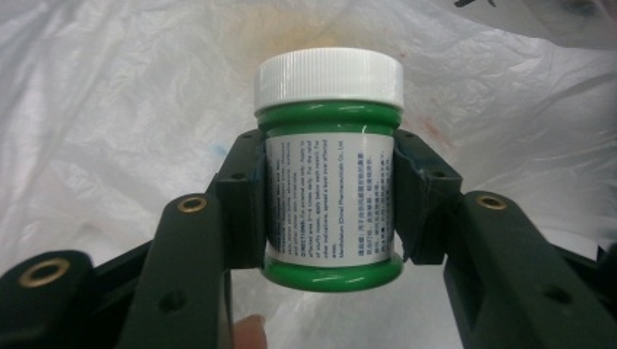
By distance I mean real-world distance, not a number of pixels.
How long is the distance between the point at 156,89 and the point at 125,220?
3.72 inches

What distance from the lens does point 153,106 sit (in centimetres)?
20.7

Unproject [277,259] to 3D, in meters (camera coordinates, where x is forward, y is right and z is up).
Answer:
(0.089, -0.009, -0.024)

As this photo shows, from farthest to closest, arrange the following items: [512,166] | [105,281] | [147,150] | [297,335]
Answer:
[512,166], [147,150], [297,335], [105,281]

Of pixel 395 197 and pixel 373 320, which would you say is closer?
pixel 395 197

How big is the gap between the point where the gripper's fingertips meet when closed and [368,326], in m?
0.096

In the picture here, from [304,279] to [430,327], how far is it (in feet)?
0.362

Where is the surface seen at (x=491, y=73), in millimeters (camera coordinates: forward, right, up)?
(256, 148, 83)

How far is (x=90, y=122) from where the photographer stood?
0.195m

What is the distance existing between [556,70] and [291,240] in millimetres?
244

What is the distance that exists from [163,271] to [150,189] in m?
0.141

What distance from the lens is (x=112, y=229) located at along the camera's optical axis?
167 millimetres

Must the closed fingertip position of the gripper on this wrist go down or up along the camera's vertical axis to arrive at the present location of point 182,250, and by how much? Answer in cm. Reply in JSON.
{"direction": "down", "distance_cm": 1.9}

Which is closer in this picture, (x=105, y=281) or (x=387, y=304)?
(x=105, y=281)

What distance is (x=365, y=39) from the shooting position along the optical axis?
27.9 centimetres

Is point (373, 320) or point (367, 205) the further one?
point (373, 320)

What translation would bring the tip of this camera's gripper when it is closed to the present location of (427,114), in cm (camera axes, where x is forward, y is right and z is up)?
(13.1, 8.5, 4.1)

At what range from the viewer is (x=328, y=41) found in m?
0.270

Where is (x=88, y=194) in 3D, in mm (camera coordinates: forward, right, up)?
(174, -122, -11)

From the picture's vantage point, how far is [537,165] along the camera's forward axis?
215mm

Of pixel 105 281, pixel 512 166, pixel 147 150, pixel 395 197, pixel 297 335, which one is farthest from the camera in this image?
pixel 512 166

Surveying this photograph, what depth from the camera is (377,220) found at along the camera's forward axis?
8.5 centimetres

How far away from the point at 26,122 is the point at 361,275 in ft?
0.737

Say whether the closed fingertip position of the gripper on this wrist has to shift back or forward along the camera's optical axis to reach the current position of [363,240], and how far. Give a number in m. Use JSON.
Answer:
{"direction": "back", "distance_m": 0.025}

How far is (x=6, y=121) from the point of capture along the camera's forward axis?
7.56 inches

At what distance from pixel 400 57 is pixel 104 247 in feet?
0.845

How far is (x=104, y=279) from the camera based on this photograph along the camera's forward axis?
0.210 ft
